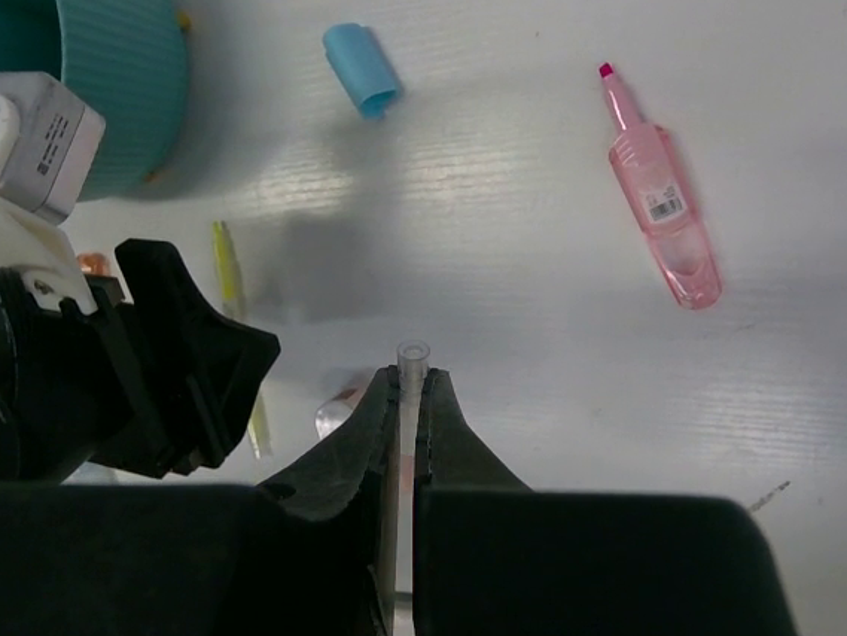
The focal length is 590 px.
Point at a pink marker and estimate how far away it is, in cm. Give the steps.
Pixel: (643, 160)
Opposite edges: (604, 64), (705, 306)
Span in pixels = sqrt((705 - 604)**2 + (306 - 64)**2) = 262 px
Actual span ~ 11.8 cm
Depth = focal length * actual span / span in pixels = 590 * 11.8 / 262 = 26.6 cm
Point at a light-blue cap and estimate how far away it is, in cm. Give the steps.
Pixel: (359, 63)
Opposite edges: (339, 81), (385, 56)
Span in pixels = sqrt((385 - 339)**2 + (81 - 56)**2) = 52 px
Actual span ~ 2.6 cm
Depth = focal length * actual span / span in pixels = 590 * 2.6 / 52 = 29.5 cm
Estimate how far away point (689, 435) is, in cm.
28.7
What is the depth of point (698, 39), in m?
0.25
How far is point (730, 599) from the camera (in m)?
0.03
